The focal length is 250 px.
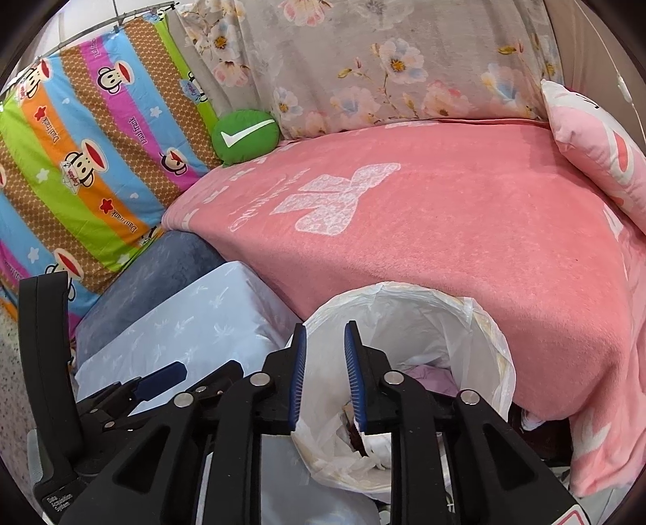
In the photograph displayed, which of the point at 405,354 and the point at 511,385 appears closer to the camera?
the point at 511,385

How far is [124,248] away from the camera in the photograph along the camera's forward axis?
84.3cm

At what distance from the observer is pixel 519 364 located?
9.22 inches

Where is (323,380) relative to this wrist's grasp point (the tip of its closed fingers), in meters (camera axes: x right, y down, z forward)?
(-0.003, 0.119, 0.206)

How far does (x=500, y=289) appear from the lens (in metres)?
0.23

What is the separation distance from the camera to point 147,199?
879 mm

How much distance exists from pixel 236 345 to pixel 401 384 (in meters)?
0.33

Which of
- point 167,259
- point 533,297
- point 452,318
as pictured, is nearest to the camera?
point 533,297

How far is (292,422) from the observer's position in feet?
0.22

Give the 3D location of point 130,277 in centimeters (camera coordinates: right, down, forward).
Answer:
(-79.1, 2.2, 79.4)

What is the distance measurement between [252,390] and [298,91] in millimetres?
1120

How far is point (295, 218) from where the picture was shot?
0.46m

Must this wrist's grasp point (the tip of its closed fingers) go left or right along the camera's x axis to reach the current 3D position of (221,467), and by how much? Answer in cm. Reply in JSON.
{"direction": "left", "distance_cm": 2.6}

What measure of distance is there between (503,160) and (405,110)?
0.49 m

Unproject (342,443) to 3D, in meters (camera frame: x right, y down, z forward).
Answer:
(0.022, 0.223, 0.269)

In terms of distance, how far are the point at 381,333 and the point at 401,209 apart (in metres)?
0.20

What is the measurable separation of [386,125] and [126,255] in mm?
1219

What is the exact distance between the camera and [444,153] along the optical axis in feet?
1.58

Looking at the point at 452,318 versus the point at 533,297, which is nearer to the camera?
the point at 533,297

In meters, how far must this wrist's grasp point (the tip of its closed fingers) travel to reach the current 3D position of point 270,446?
0.19

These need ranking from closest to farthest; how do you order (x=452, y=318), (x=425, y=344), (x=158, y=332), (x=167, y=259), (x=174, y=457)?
(x=174, y=457) < (x=452, y=318) < (x=425, y=344) < (x=158, y=332) < (x=167, y=259)

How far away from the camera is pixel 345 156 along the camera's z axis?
649mm

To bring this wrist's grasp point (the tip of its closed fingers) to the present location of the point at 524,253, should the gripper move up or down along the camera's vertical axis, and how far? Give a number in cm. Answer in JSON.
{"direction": "up", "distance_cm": 6.0}

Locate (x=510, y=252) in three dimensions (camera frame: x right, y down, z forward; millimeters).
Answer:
(231, -24, 248)

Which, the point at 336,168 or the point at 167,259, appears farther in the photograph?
the point at 167,259

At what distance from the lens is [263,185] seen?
71.6 centimetres

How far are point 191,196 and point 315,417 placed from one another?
1.03 meters
